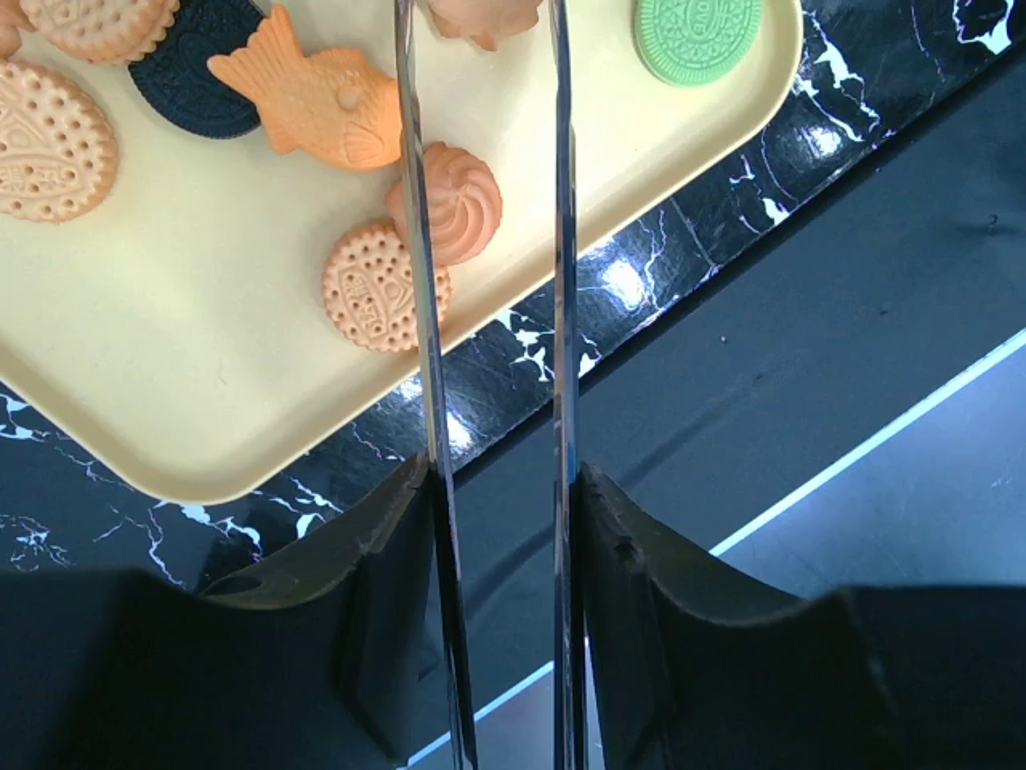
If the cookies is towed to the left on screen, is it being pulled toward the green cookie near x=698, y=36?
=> no
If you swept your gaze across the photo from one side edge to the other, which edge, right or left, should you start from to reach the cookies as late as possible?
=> right
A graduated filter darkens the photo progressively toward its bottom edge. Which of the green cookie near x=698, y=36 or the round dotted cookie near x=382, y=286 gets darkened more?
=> the round dotted cookie
